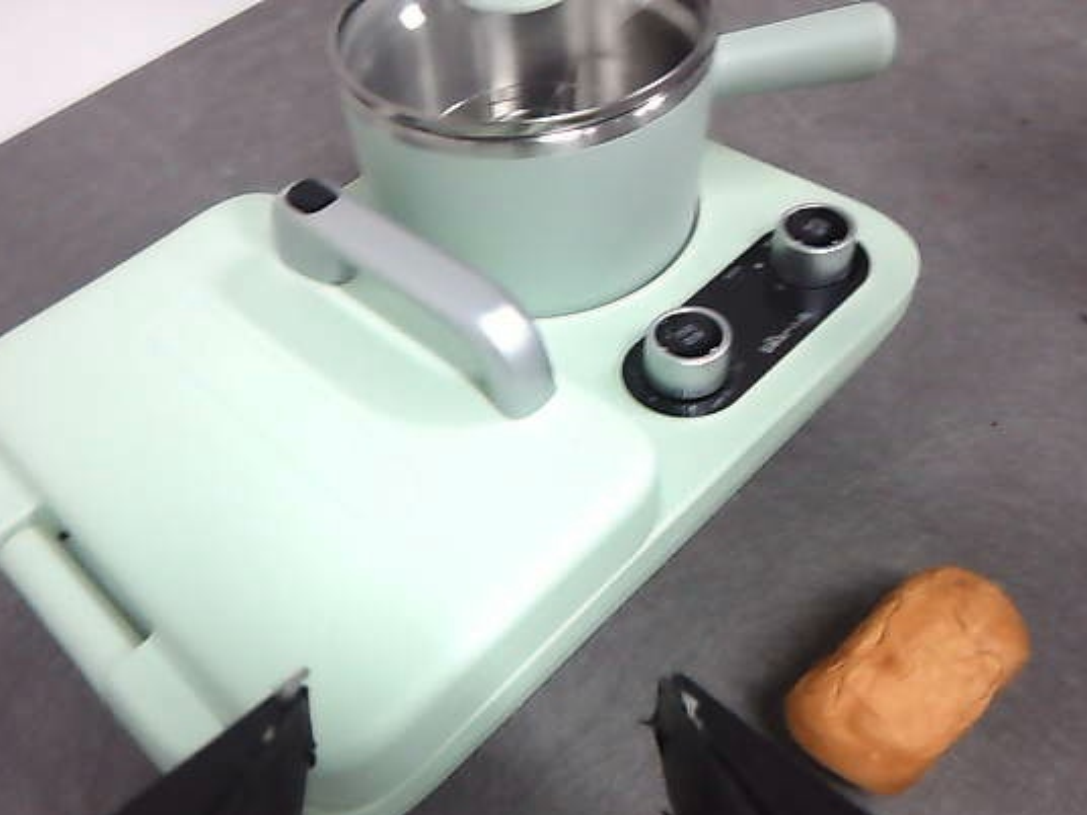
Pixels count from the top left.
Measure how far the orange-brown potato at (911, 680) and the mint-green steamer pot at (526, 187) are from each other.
Straight line: 22.4 centimeters.
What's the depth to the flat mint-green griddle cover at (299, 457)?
The camera is 32.8 centimeters from the flat mint-green griddle cover at (299, 457).
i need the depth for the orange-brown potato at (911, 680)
Roughly 30.9 centimeters from the viewpoint.
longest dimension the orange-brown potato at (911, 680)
My estimate is 9.2 centimeters.
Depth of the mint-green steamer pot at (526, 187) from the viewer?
The camera is 35.3 centimeters from the mint-green steamer pot at (526, 187).
